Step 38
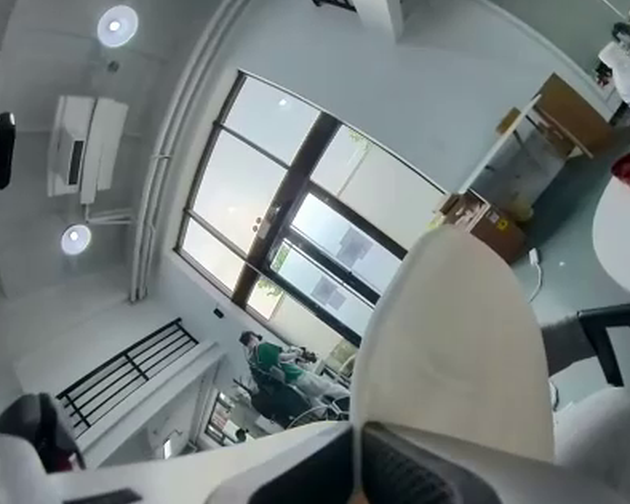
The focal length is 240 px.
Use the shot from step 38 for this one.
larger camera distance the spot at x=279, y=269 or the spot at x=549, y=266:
spot at x=279, y=269
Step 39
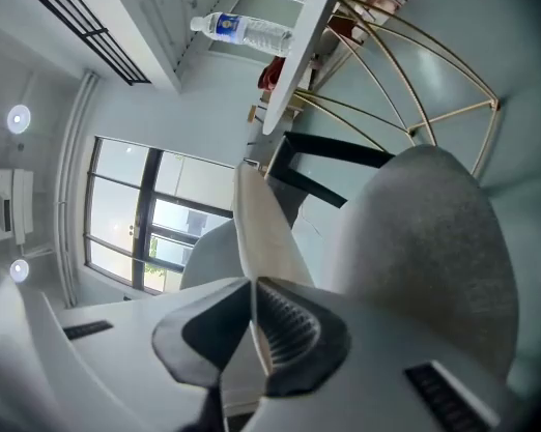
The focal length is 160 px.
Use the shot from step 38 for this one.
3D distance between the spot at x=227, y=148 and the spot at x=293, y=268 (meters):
2.2
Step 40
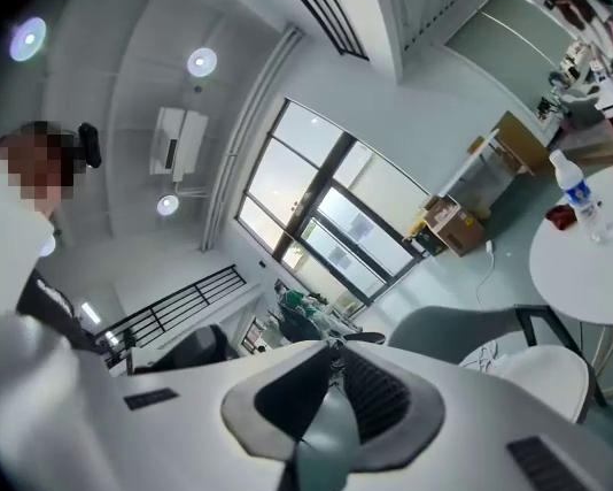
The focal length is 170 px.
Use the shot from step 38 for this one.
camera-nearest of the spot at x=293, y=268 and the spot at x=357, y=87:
spot at x=357, y=87
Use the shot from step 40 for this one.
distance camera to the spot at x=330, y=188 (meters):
3.5
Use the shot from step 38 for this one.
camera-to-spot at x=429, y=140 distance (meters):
2.6
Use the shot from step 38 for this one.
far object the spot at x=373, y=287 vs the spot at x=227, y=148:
spot at x=227, y=148
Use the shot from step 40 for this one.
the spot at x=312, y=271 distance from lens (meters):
4.2
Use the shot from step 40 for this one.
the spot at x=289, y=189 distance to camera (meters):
3.9
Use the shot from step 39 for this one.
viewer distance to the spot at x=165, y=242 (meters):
3.0
